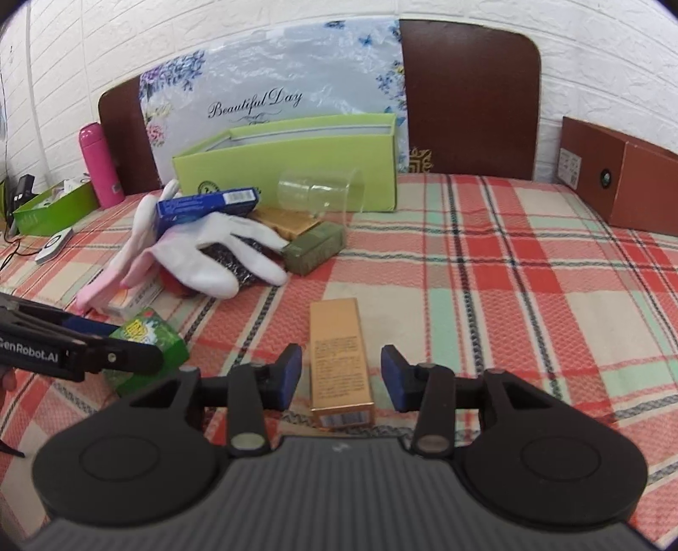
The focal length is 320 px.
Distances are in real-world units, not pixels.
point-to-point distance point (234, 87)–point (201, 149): 13.1 centimeters
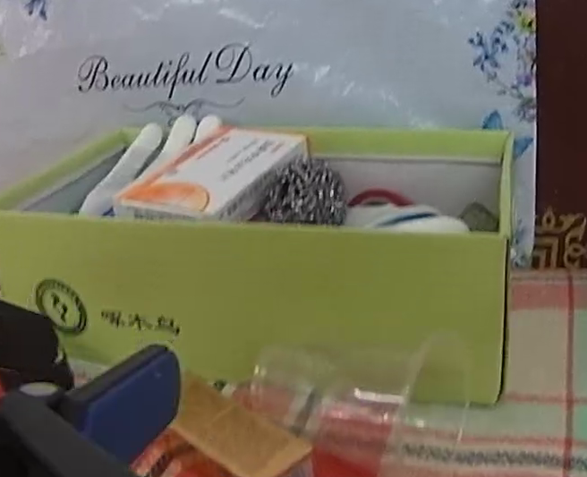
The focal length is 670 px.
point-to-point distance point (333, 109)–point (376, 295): 18.1 centimeters
